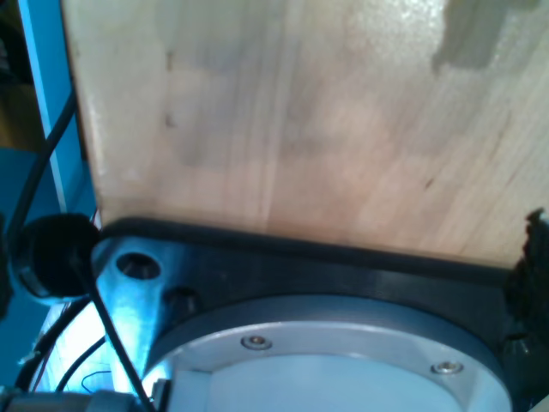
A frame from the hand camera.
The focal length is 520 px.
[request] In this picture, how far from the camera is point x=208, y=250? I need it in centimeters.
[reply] 13.4 centimeters
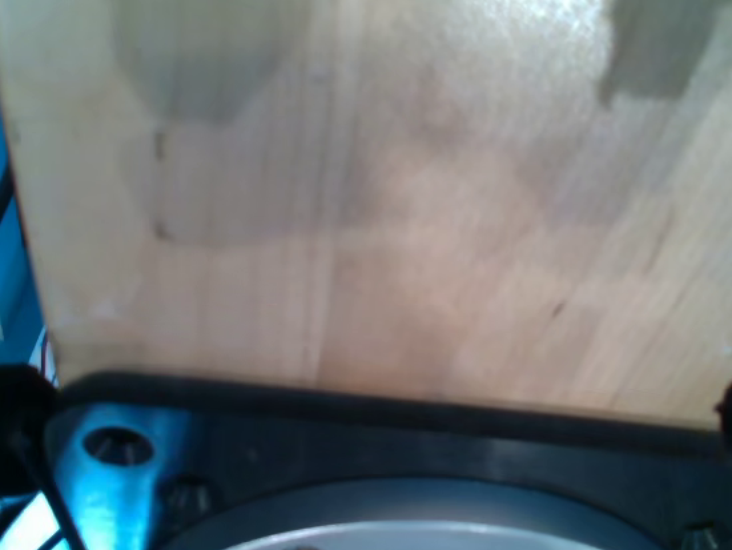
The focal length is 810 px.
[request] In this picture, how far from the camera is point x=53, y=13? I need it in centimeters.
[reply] 9.4 centimeters
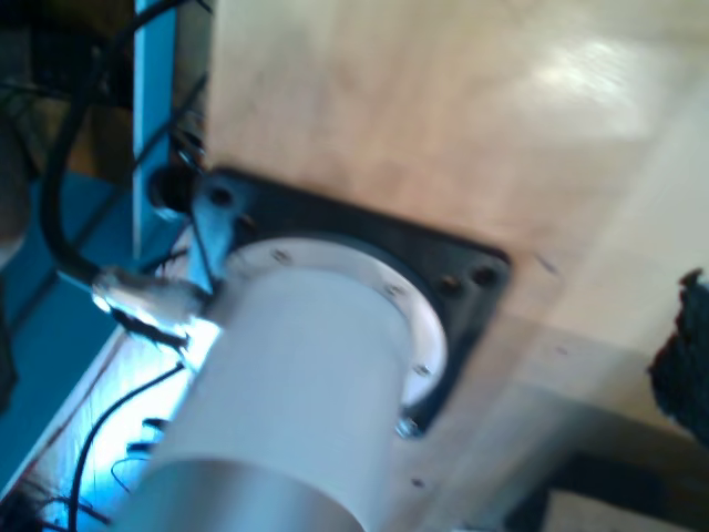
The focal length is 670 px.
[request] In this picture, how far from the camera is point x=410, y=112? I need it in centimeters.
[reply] 26.1 centimeters
